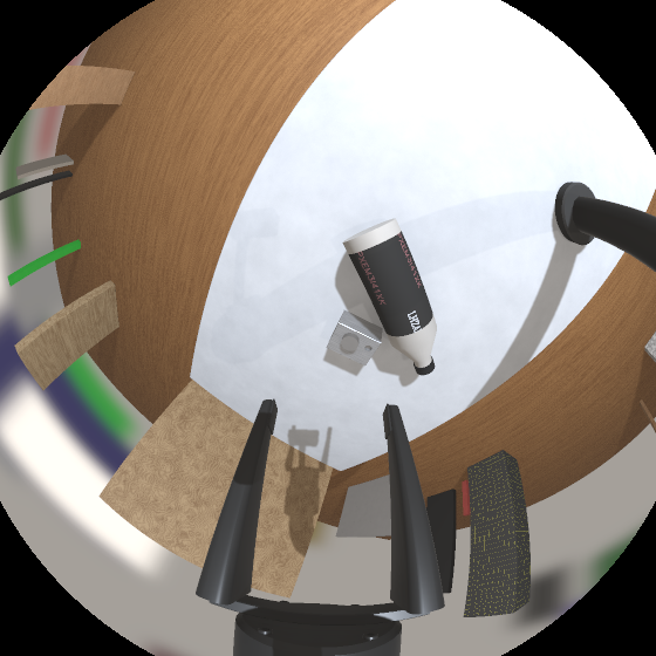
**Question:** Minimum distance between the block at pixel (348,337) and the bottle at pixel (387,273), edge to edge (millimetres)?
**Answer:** 11

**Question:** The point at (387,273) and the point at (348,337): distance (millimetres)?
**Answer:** 107

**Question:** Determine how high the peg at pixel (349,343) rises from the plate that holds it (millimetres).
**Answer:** 9

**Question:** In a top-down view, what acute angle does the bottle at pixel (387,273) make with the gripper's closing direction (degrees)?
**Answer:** 60

